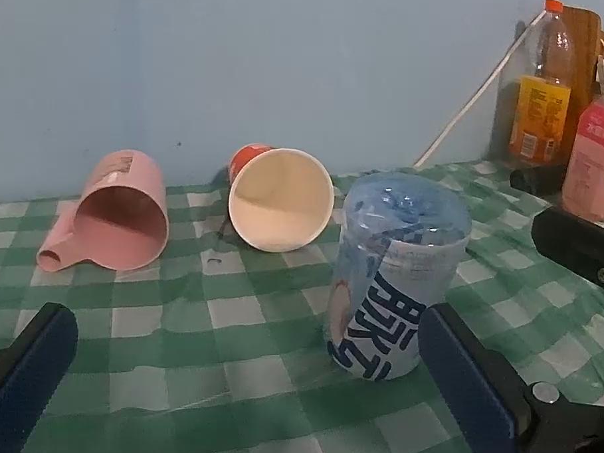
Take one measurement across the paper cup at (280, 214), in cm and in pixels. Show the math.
Real size: about 8.9 cm
Edges: (280, 252), (282, 148)
Size in pixels = sqrt((282 - 280)^2 + (252 - 148)^2) = 104 px
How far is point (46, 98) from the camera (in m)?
0.388
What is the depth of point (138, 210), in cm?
38.4
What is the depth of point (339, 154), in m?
0.502
